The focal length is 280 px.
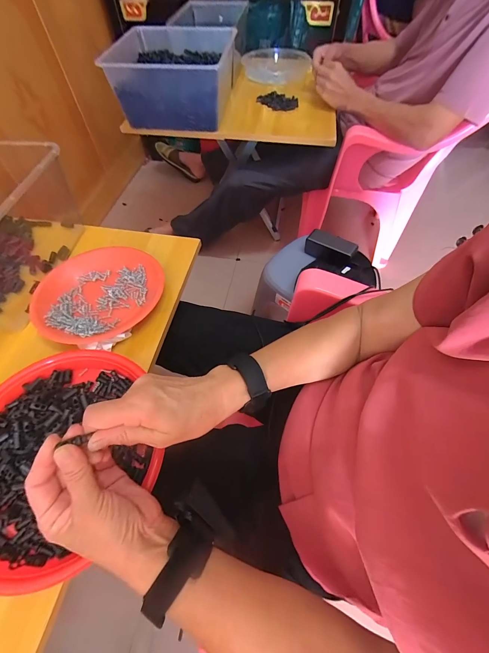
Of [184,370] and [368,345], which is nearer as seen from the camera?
[368,345]

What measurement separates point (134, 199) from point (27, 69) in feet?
1.89

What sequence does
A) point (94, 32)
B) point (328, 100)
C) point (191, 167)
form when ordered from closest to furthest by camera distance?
point (328, 100)
point (94, 32)
point (191, 167)

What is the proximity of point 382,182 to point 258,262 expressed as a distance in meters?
0.53

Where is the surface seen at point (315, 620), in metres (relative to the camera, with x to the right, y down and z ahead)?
(0.058, 0.240, 0.228)

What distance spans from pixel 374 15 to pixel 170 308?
1.67 metres

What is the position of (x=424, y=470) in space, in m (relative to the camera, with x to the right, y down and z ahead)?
(0.130, 0.104, 0.202)

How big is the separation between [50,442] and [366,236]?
1481 mm

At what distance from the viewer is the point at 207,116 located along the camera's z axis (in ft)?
2.41

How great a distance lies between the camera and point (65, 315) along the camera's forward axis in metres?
0.43

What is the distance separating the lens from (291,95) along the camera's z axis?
3.003 ft

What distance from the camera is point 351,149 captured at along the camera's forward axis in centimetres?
79.1

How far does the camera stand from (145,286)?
46.7cm

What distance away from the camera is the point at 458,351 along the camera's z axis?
0.21 metres

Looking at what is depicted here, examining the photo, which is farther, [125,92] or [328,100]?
[328,100]

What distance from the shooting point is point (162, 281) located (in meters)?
0.44

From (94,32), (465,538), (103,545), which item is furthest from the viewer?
(94,32)

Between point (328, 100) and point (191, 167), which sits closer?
point (328, 100)

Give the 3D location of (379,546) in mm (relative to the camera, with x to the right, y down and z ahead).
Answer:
(98, 160, 203)

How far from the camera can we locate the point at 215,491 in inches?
14.47

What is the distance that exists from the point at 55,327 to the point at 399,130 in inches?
36.37

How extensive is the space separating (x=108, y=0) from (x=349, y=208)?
4.210 ft

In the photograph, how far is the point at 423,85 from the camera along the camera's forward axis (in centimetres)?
73.5
